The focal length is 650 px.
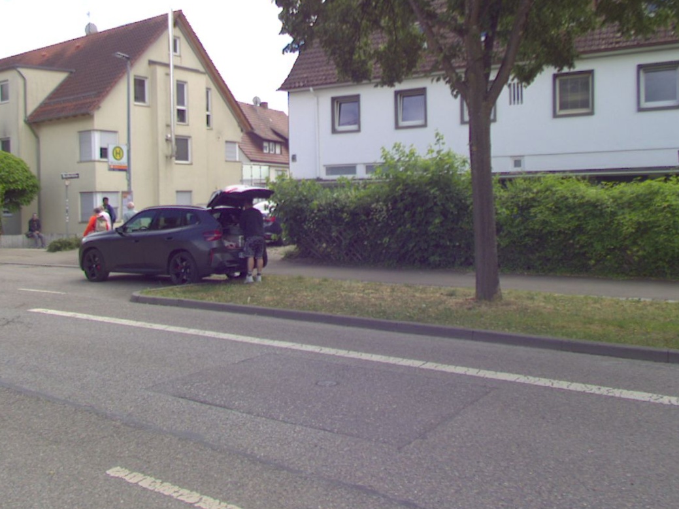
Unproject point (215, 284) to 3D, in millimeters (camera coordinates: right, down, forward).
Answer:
(-2511, 589, 13139)

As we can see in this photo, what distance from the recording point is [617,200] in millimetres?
12617

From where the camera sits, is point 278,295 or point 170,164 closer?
point 278,295

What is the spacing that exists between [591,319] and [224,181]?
2969cm

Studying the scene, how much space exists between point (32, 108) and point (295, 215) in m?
21.2

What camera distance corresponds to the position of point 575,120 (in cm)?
2195

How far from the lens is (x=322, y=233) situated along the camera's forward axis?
53.0 feet

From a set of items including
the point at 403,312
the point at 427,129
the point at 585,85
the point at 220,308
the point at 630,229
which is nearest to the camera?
the point at 403,312

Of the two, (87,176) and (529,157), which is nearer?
(529,157)

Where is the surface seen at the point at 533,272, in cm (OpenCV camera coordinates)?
(387, 32, 1353)

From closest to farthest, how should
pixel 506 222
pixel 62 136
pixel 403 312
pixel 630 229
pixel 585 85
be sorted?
pixel 403 312
pixel 630 229
pixel 506 222
pixel 585 85
pixel 62 136

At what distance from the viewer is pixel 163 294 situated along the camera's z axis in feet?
38.5

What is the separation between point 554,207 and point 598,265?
4.37 feet

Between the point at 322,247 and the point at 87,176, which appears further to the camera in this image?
the point at 87,176

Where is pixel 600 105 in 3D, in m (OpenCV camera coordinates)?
(8.41, -4.72, 21.58)

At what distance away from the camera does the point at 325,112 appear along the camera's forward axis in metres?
26.0

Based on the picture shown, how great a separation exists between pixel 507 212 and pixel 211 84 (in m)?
25.0

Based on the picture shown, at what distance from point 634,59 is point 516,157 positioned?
4.64 m

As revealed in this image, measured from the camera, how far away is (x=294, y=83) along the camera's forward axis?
2629 cm

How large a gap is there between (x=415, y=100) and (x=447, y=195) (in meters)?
14.3

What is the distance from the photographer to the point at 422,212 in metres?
14.2

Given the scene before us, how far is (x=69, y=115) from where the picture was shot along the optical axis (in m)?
29.0

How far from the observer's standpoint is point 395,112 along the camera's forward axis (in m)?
24.7
